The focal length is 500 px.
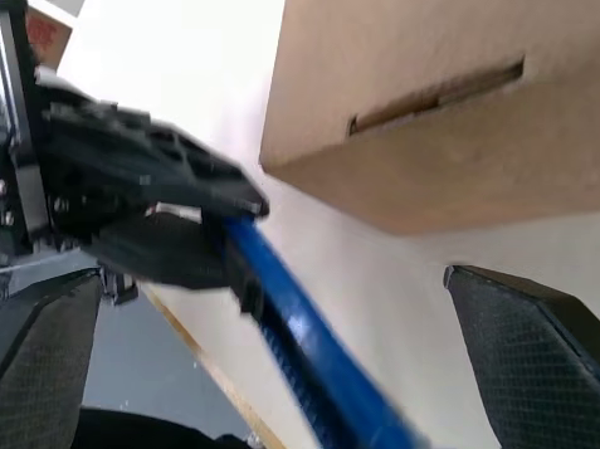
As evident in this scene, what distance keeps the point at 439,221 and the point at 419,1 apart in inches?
2.99

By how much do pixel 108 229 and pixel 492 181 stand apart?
108mm

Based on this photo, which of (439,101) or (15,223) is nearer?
(439,101)

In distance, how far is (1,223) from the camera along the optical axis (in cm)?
14.6

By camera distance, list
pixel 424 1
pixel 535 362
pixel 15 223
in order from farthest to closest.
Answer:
pixel 15 223 → pixel 424 1 → pixel 535 362

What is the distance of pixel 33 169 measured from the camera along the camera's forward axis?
0.14 m

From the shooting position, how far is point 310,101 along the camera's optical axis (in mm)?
126

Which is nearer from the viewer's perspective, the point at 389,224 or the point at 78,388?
the point at 78,388

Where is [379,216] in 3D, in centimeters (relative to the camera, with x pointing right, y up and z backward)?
(2.5, 0.2, -16.2)

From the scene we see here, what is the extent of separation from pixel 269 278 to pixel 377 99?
0.05 m

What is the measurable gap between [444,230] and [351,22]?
80mm

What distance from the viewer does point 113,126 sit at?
0.14 m

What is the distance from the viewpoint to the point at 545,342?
0.07 meters

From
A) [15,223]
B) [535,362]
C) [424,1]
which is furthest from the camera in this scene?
[15,223]

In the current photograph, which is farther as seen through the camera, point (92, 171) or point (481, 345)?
point (92, 171)

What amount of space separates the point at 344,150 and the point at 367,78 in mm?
16

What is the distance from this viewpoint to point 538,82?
0.08 metres

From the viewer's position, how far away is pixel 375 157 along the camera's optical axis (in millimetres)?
119

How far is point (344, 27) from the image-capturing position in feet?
0.41

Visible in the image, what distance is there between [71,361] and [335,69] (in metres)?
0.09

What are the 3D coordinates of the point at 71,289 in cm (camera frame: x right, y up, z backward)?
(-3.9, -1.1, -8.2)

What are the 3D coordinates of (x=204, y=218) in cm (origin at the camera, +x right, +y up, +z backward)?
(-2.8, 0.2, -14.2)

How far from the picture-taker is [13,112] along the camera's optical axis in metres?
0.14
